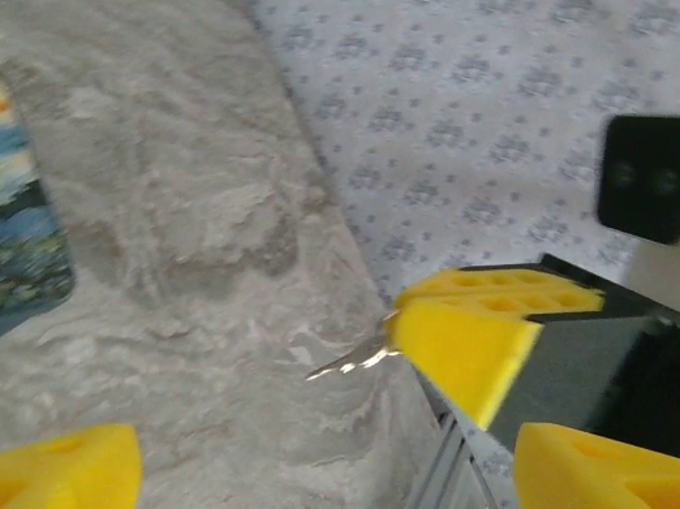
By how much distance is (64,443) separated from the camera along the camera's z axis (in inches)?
3.13

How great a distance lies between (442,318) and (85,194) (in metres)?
0.309

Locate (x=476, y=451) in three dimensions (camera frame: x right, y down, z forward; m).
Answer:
(0.200, 0.290, 0.755)

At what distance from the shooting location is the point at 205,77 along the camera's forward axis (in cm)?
56.1

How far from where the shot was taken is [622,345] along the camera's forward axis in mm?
150

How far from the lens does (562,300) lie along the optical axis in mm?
162

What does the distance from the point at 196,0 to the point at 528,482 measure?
661 millimetres

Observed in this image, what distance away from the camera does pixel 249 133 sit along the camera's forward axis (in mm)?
592

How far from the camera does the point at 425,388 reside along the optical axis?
72.5 centimetres

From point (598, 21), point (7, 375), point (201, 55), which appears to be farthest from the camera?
point (598, 21)

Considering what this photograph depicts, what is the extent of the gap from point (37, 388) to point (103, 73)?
0.902ft

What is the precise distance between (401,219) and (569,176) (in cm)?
22.5

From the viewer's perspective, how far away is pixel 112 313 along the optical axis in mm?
344

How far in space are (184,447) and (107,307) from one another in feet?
0.362

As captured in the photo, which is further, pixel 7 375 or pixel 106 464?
pixel 7 375

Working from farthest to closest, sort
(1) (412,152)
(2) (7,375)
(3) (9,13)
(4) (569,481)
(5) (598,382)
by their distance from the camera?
(1) (412,152) > (3) (9,13) > (2) (7,375) > (5) (598,382) > (4) (569,481)

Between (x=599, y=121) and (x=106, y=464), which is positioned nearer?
(x=106, y=464)

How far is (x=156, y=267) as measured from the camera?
393 millimetres

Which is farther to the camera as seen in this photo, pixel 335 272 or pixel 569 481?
pixel 335 272

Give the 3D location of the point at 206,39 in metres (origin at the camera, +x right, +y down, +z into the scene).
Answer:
(-0.157, -0.252, 0.594)

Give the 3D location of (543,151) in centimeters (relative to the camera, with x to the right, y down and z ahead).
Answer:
(25.8, -13.0, 65.7)

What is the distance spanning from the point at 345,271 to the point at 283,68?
343mm

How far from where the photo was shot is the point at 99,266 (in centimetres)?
34.9
